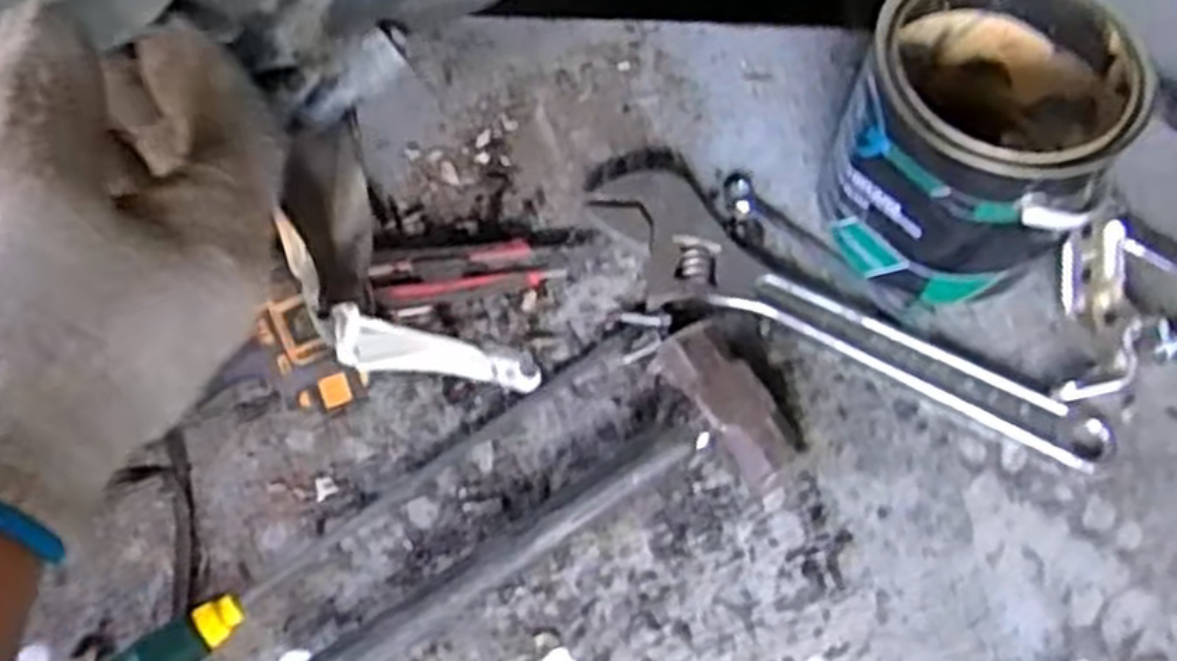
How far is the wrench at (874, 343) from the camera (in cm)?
69.2
